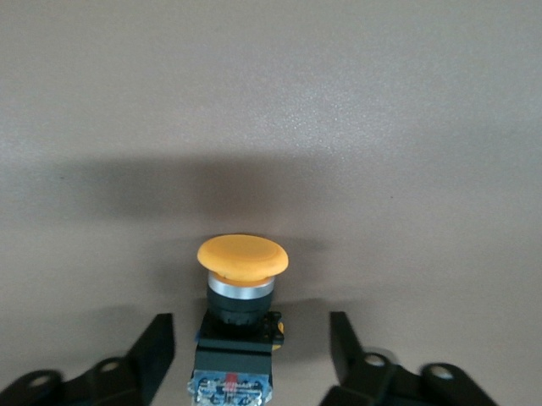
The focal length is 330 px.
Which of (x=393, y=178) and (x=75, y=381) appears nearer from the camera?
(x=75, y=381)

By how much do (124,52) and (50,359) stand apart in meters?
0.152

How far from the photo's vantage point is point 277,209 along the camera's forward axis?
155 mm

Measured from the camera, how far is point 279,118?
0.148 m

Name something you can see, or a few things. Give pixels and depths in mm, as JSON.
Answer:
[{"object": "button", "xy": [241, 288], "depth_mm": 138}]

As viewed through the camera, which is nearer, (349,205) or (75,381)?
(75,381)

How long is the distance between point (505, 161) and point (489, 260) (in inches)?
1.95

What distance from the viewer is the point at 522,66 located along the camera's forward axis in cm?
14.8

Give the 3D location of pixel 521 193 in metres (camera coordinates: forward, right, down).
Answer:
(0.158, 0.121, -0.005)

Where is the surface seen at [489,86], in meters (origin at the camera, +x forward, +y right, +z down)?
(0.149, 0.100, -0.054)

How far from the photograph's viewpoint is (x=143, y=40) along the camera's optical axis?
5.49 inches

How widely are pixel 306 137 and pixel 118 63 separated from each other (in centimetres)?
8.8

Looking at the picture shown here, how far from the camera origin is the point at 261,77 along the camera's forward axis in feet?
0.473

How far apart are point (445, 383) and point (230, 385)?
88mm

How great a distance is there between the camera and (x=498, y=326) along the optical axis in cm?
17.0

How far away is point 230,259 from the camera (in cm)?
14.0

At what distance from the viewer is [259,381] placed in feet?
0.469

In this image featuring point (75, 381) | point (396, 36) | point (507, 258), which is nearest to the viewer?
point (75, 381)
